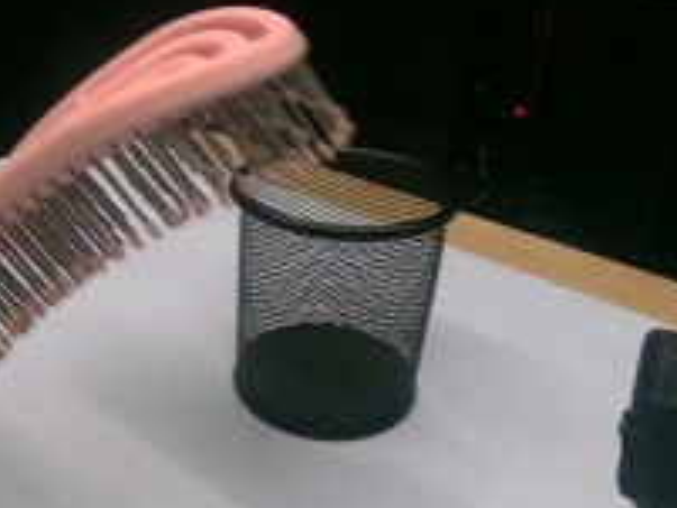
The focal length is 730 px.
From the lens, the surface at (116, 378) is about 32.7 cm away.
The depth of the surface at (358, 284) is 27.5 cm.
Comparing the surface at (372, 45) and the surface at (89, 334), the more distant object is the surface at (372, 45).
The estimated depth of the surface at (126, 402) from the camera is 31.3 cm.
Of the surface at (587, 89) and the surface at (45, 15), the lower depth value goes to the surface at (45, 15).
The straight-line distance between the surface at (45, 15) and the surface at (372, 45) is 72.8 cm.
